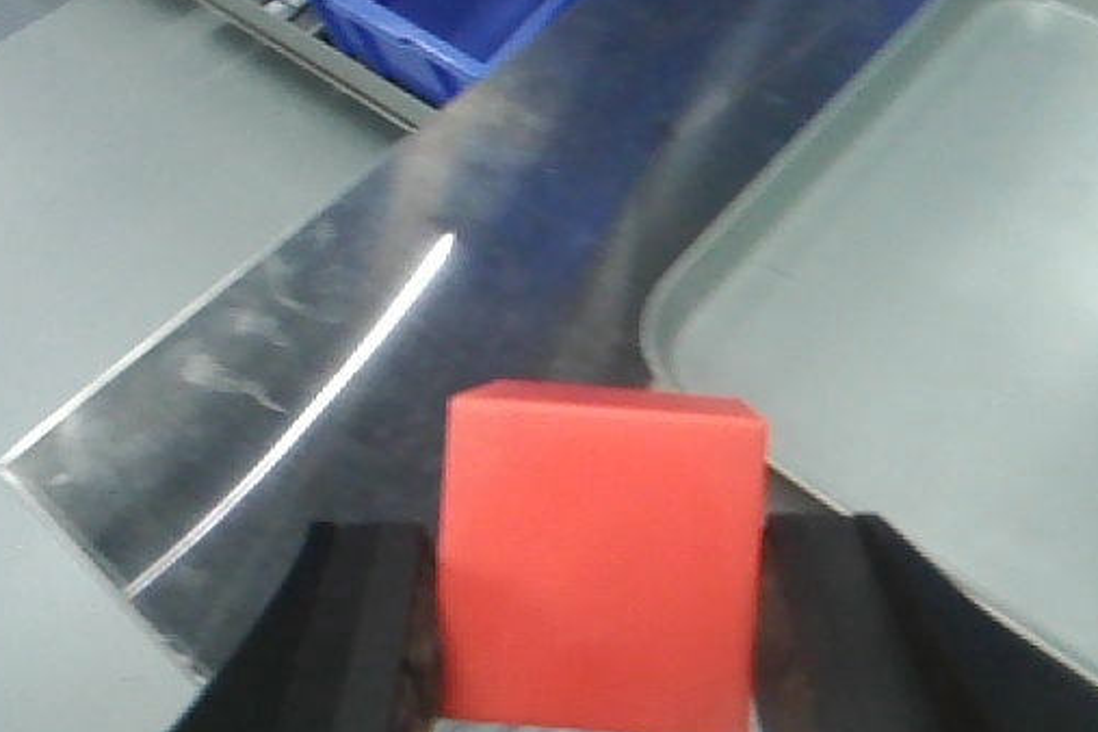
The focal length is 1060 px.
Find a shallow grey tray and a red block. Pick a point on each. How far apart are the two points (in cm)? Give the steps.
Shallow grey tray: at (995, 295), depth ≈ 34.0 cm
Red block: at (600, 527), depth ≈ 10.5 cm
Gap in the image plane ≈ 13.0 cm
Depth gap = 34.0 − 10.5 = 23.5 cm
Distance = √(gap in the image plane² + depth gap²) = √(13.0² + 23.5²) = 26.9 cm
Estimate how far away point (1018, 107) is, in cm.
38.8
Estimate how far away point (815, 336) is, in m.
0.336
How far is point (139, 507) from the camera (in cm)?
34.4
